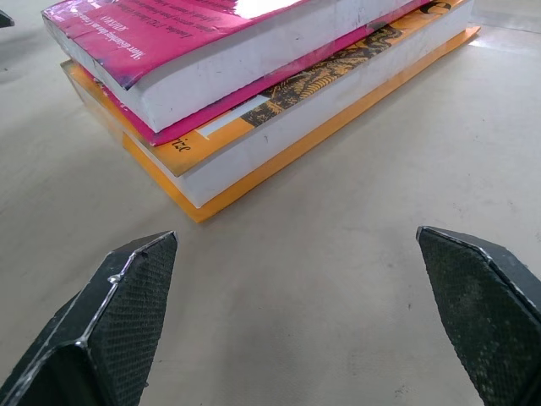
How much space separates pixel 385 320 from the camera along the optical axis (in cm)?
11.2

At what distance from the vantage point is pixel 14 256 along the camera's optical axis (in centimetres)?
14.7

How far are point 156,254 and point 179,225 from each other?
6.5 centimetres

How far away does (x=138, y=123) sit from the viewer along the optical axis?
0.142 meters

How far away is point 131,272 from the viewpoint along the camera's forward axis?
2.76 inches

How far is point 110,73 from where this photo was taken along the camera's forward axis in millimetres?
122

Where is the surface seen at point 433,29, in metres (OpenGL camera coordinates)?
(0.100, 0.104, -0.194)

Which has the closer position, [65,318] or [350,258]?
[65,318]

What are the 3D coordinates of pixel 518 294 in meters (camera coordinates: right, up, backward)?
(0.047, -0.017, -0.060)

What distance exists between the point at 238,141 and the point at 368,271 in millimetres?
73

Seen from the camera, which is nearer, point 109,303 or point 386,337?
point 109,303

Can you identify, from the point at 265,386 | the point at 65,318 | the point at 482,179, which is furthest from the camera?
the point at 482,179

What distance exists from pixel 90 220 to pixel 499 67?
10.12 inches

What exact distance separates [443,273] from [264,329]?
60mm

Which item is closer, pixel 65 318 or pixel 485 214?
pixel 65 318

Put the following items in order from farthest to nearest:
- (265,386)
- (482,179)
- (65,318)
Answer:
(482,179), (265,386), (65,318)

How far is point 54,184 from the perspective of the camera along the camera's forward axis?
181 millimetres

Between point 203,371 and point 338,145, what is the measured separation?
0.410 ft

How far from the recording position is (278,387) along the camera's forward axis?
3.98 inches

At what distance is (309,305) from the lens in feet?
0.388

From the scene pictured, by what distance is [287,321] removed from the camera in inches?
4.53

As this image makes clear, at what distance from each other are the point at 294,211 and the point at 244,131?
0.042m

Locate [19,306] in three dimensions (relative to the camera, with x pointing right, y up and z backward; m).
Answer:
(-0.097, -0.041, -0.129)
